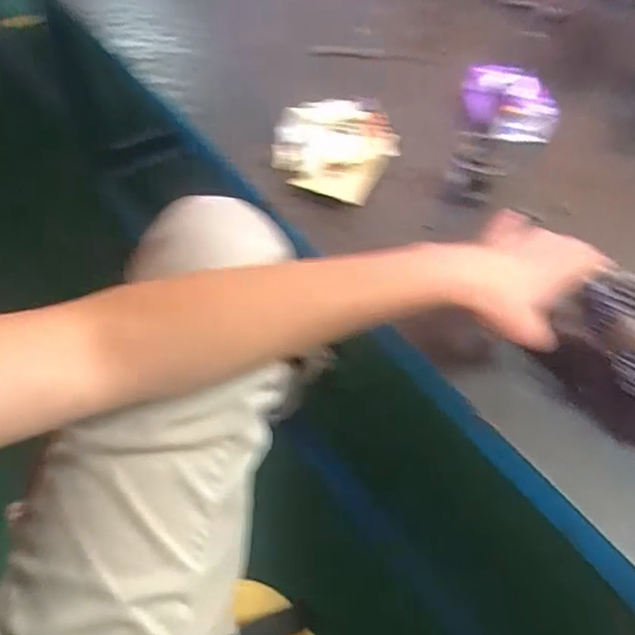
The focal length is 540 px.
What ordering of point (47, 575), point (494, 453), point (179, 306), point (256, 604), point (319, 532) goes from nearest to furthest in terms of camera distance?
point (179, 306)
point (47, 575)
point (494, 453)
point (256, 604)
point (319, 532)

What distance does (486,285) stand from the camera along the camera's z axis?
39.9 centimetres

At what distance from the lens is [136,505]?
1.290 feet

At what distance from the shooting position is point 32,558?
39.6 cm

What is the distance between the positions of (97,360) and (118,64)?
1.963 ft

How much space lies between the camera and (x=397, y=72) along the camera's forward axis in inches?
34.01

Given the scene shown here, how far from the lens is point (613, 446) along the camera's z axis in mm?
429

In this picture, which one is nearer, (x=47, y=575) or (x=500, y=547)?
(x=47, y=575)

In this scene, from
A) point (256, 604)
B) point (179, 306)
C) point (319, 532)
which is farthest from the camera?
point (319, 532)

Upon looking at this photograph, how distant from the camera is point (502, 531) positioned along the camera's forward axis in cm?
73.0

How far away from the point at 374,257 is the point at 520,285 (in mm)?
115

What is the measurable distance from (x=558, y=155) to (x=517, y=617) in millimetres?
594

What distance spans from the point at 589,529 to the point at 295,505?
20.22 inches

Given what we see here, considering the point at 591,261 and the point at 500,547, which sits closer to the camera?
the point at 591,261

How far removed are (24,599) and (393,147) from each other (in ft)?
1.857

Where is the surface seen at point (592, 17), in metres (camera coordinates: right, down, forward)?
(0.459, -0.501, 0.910)

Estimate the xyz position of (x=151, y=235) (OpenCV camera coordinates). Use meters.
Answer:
(-0.135, -0.067, 0.442)

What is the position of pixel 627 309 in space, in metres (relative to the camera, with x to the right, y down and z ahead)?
(0.246, -0.006, 0.432)

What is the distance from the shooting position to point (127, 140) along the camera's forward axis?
143.9 cm

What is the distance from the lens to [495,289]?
40.2cm

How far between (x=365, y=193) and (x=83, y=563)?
0.440 m

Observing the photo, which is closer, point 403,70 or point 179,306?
point 179,306

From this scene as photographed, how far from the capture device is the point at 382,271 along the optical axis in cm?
38.9
